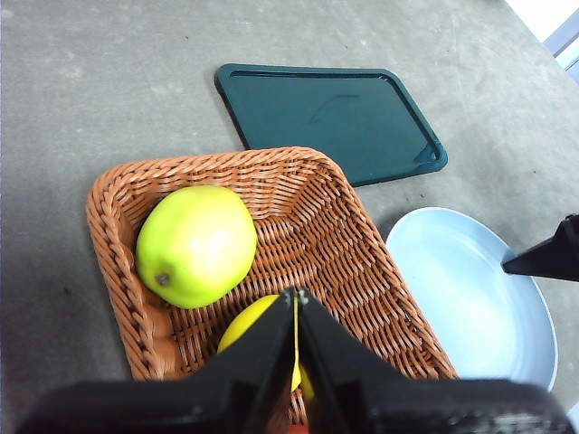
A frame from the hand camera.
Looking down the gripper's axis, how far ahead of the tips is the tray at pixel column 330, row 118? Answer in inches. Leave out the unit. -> 14.4
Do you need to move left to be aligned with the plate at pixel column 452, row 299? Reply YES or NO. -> NO
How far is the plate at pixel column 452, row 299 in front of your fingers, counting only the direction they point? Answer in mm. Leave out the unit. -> 244
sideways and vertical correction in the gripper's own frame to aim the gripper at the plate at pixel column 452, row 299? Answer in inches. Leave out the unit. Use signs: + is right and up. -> (6.2, -5.9)
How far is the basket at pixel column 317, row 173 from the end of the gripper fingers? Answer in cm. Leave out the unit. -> 22.4
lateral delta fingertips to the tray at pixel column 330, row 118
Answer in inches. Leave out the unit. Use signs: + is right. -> 1.5
